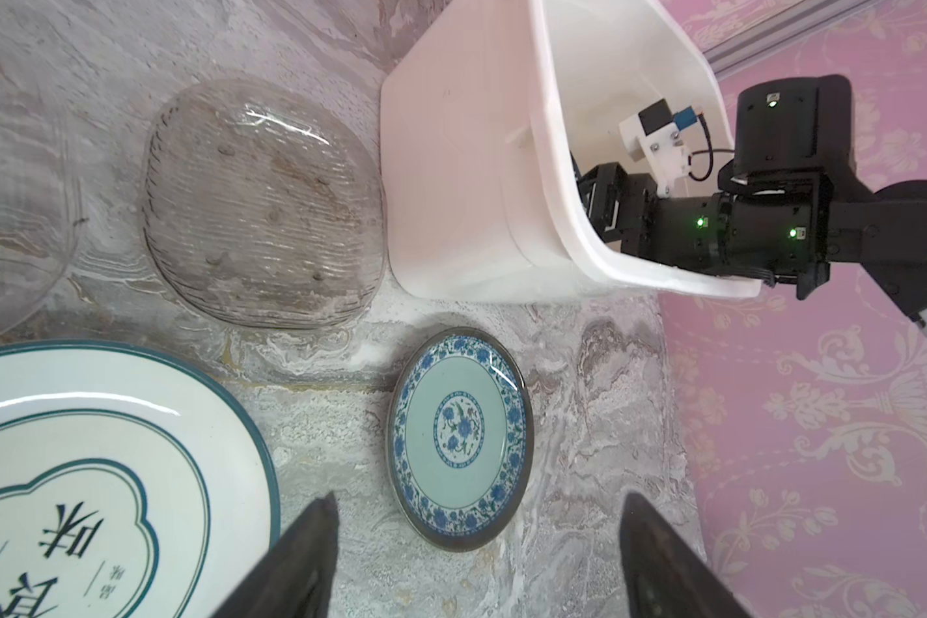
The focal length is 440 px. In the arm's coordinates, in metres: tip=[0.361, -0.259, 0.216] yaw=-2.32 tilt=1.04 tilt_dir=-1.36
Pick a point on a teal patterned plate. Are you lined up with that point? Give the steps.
Teal patterned plate: pixel (457, 438)
Where the gripper would land if it went straight down: (204, 466)
Error right in the image ≈ 0.177 m
Error up in the image ≈ 0.008 m
Image right, in the arm's axes = (cos(yaw), sin(yaw)) = (cos(-2.32), sin(-2.32)) = (-0.681, -0.732)
Image up, in the arm's axes = (-sin(yaw), cos(yaw)) = (0.732, -0.681)
Move = error right × image right + error up × image up = 0.177 × (-0.681, -0.732) + 0.008 × (0.732, -0.681) = (-0.115, -0.135) m
New position = tip + move = (0.361, -0.259) + (-0.115, -0.135) = (0.246, -0.394) m
Distance to move = √((-0.115)² + (-0.135)²) = 0.177 m
Lined up (within 0.02 m)? 0.177 ≥ 0.02, so no
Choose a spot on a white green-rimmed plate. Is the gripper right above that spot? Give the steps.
White green-rimmed plate: pixel (28, 493)
Where the gripper would land if it went straight down: (204, 466)
Error right in the image ≈ -0.064 m
Error up in the image ≈ -0.006 m
Image right, in the arm's axes = (cos(yaw), sin(yaw)) = (cos(-2.32), sin(-2.32)) = (-0.681, -0.732)
Image up, in the arm's axes = (-sin(yaw), cos(yaw)) = (0.732, -0.681)
Move = error right × image right + error up × image up = -0.064 × (-0.681, -0.732) + (-0.006) × (0.732, -0.681) = (0.039, 0.051) m
New position = tip + move = (0.361, -0.259) + (0.039, 0.051) = (0.400, -0.208) m
Distance to move = √(0.039² + 0.051²) = 0.064 m
Lined up (within 0.02 m)? 0.064 ≥ 0.02, so no
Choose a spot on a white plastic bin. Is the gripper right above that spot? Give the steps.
White plastic bin: pixel (454, 155)
Where the gripper would land if it went straight down: (204, 466)
Error right in the image ≈ 0.089 m
Error up in the image ≈ 0.170 m
Image right, in the arm's axes = (cos(yaw), sin(yaw)) = (cos(-2.32), sin(-2.32)) = (-0.681, -0.732)
Image up, in the arm's axes = (-sin(yaw), cos(yaw)) = (0.732, -0.681)
Move = error right × image right + error up × image up = 0.089 × (-0.681, -0.732) + 0.170 × (0.732, -0.681) = (0.064, -0.181) m
New position = tip + move = (0.361, -0.259) + (0.064, -0.181) = (0.425, -0.440) m
Distance to move = √(0.064² + (-0.181)²) = 0.192 m
Lined up (within 0.02 m)? 0.192 ≥ 0.02, so no
